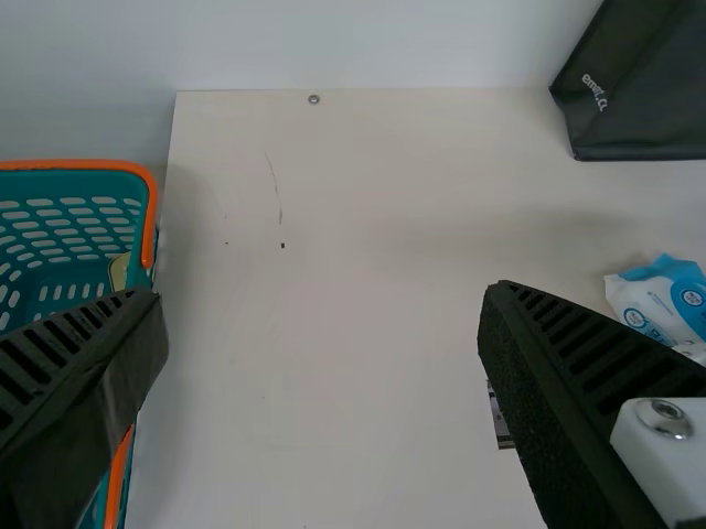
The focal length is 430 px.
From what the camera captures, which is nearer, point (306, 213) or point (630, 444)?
point (630, 444)

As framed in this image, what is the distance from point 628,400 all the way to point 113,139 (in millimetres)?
668

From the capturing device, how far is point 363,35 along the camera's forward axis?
493mm

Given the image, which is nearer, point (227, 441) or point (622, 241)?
point (227, 441)

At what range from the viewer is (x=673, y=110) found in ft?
1.567

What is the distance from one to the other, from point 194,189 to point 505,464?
0.412m

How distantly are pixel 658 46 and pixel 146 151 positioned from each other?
0.629 meters

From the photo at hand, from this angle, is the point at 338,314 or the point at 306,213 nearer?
the point at 338,314

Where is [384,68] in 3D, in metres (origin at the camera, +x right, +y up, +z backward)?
(0.039, 0.236, -0.536)

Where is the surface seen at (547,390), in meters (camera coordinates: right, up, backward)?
(0.035, -0.024, -0.078)

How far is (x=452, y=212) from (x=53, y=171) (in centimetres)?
41.6

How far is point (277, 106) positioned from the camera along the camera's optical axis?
0.534 m

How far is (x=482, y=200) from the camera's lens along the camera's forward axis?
0.492 meters

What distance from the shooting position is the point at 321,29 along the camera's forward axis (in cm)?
48.1

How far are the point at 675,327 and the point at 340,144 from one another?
39.1cm

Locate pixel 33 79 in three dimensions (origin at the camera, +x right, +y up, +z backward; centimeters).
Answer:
(-37.3, 20.8, -49.8)

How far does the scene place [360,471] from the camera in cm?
35.9

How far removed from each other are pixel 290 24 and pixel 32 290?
1.503ft

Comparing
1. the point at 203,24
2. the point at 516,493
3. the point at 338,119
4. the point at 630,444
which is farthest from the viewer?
the point at 338,119

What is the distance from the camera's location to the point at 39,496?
0.066 m

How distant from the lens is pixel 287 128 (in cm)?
51.9

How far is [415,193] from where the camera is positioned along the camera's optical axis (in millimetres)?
489

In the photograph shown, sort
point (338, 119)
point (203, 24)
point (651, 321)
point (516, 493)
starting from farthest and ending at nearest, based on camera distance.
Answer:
point (338, 119) > point (203, 24) > point (651, 321) > point (516, 493)
